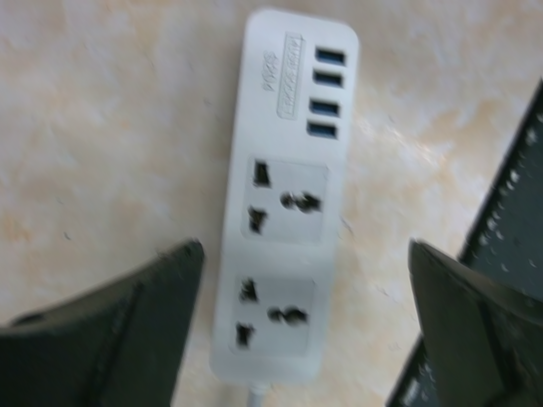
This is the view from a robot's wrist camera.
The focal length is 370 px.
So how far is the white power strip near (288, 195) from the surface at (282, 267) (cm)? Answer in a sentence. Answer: The Euclidean distance from the white power strip near (288, 195) to the surface at (282, 267) measures 3.1 cm.
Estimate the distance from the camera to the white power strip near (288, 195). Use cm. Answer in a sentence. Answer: The distance between the camera and the white power strip near (288, 195) comes out to 15.4 cm.
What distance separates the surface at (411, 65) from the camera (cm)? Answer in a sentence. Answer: In this image, the depth of the surface at (411, 65) is roughly 18.5 cm.
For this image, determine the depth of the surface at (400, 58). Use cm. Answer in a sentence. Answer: Measured from the camera, the surface at (400, 58) is 18.5 cm away.
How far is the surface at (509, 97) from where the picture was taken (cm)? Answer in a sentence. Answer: From where the picture was taken, the surface at (509, 97) is about 19.0 cm away.
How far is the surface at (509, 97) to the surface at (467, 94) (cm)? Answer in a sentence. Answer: The vector from the surface at (509, 97) to the surface at (467, 94) has a length of 2.6 cm.
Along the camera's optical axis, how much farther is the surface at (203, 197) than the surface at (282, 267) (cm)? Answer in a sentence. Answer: Relative to the surface at (282, 267), the surface at (203, 197) is further back by 2.7 cm.
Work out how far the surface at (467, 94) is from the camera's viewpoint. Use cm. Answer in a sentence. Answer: The estimated depth of the surface at (467, 94) from the camera is 18.8 cm.
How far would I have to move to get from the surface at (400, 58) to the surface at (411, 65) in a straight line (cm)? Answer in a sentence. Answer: The vector from the surface at (400, 58) to the surface at (411, 65) has a length of 0.8 cm.
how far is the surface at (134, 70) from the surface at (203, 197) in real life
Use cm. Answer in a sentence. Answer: The 3D distance between the surface at (203, 197) and the surface at (134, 70) comes to 6.6 cm.
